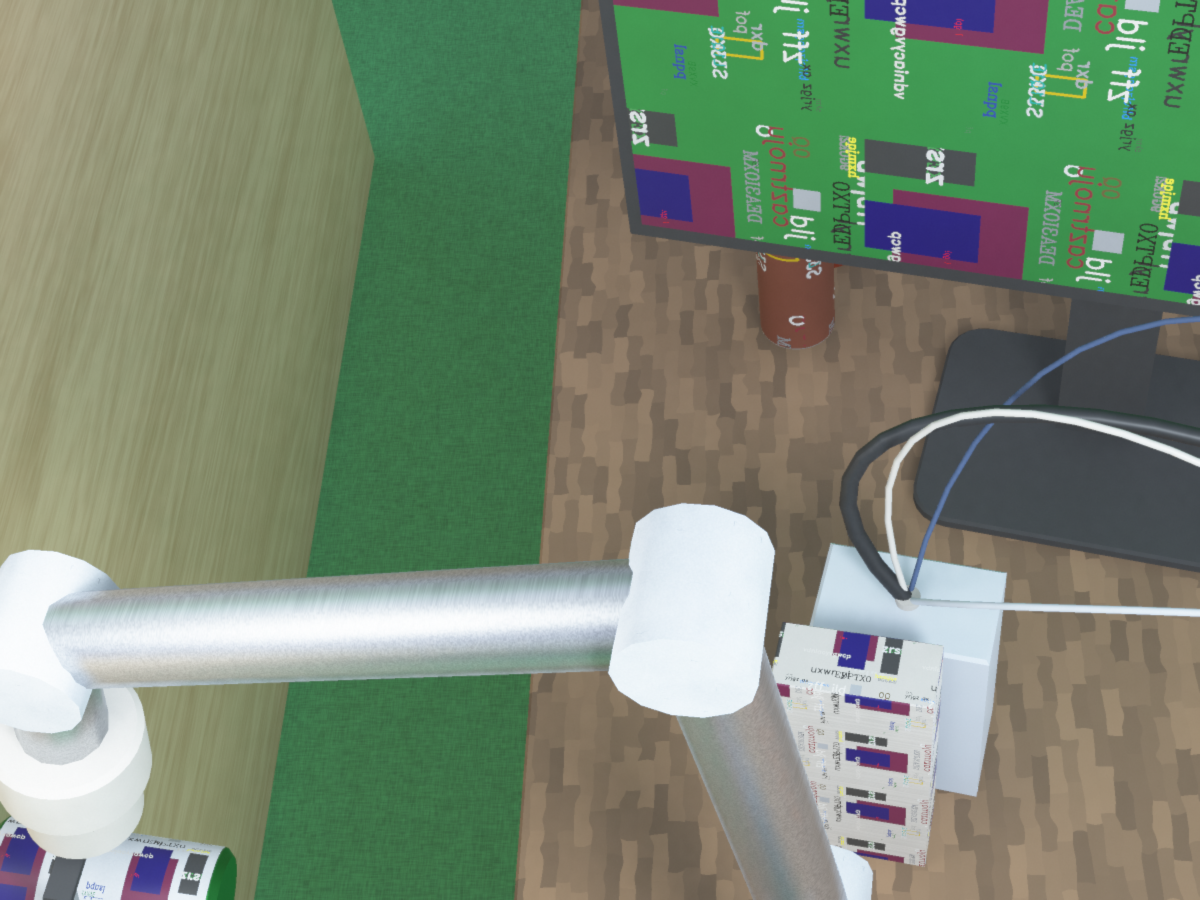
Give me the depth of the spot at 1115,280. A rough figure will do. 1.2 metres
quick q: the box at 865,734 under 2 metres from the cam? Answer yes or no. Yes
Along the viewing direction, how far away is the spot at 641,863? A rough figure will do. 1.1 metres
So how far away from us is the spot at 297,556 in this picture? A rough figure will do. 2.0 metres
Identify whichever of the spot at 1022,466 and the spot at 390,588 lies farther from the camera. The spot at 1022,466
